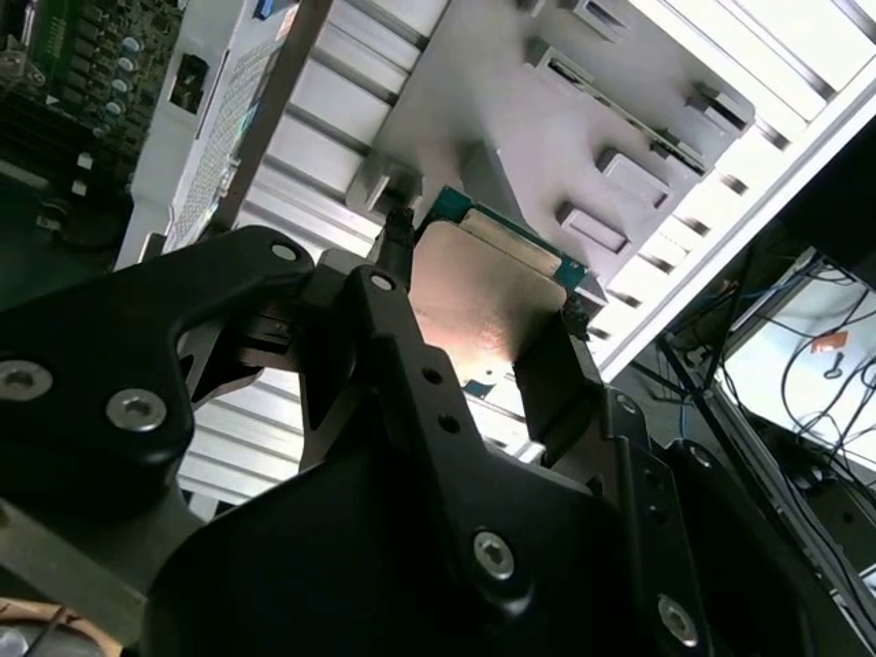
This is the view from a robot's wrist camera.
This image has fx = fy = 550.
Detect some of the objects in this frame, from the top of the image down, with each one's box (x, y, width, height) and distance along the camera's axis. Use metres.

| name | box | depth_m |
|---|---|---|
| gray fixture plate | [374, 0, 379, 283] | 0.364 |
| green circuit board | [0, 0, 183, 171] | 0.320 |
| green circuit board | [417, 186, 172, 107] | 0.133 |

